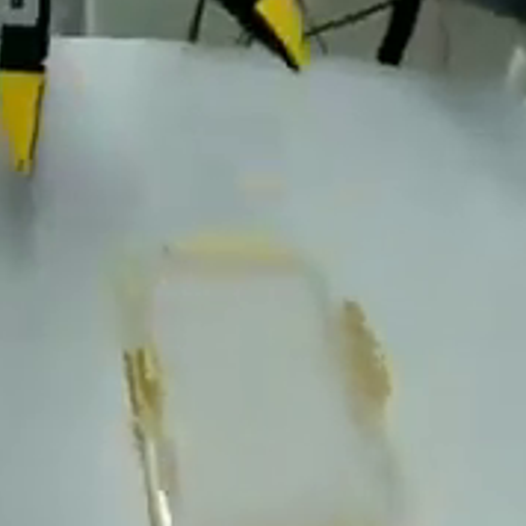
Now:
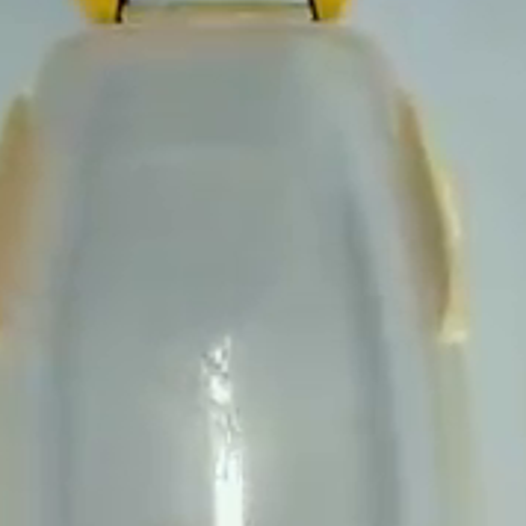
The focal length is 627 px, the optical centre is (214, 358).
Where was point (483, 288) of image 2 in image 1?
out of view
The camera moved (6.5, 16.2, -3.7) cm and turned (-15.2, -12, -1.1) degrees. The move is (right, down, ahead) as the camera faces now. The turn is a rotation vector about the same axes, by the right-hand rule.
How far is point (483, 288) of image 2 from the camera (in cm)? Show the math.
Match in image 1: out of view, so can't triangulate
Depth by eye ≈ 22.2 cm
